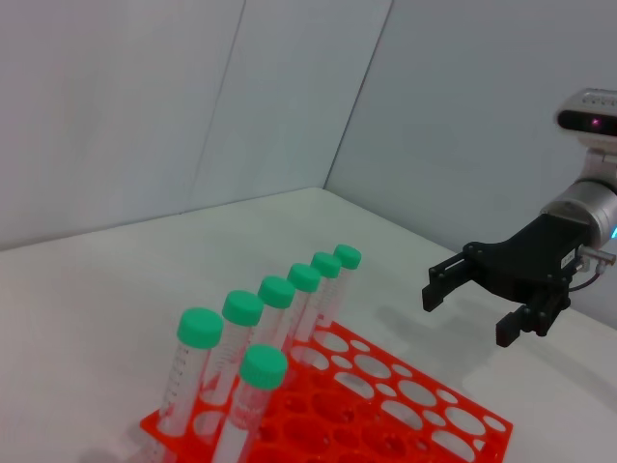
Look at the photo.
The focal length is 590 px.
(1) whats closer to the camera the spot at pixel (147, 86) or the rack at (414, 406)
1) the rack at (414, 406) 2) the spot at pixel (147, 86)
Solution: 1) the rack at (414, 406)
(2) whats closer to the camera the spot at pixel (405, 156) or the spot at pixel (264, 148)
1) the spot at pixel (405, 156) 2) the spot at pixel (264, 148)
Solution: 2) the spot at pixel (264, 148)
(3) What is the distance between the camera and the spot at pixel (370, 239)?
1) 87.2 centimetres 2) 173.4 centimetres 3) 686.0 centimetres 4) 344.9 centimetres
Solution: 1) 87.2 centimetres
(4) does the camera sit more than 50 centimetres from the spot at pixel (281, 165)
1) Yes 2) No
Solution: 1) Yes
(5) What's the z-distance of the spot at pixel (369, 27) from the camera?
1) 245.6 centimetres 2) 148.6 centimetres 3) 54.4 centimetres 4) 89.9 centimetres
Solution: 4) 89.9 centimetres
